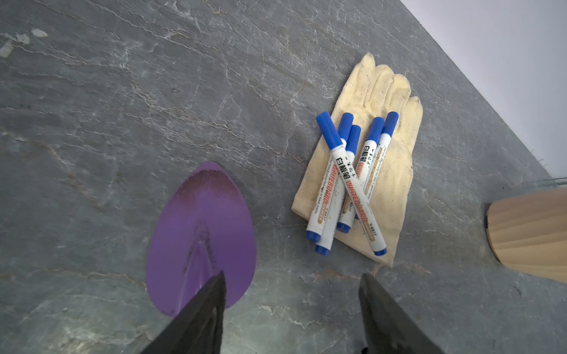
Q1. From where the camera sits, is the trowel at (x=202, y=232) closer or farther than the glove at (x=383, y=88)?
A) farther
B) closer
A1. B) closer

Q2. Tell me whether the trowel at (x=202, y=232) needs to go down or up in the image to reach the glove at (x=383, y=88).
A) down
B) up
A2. B) up

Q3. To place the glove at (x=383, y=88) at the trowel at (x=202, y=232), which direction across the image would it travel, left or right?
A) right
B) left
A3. B) left

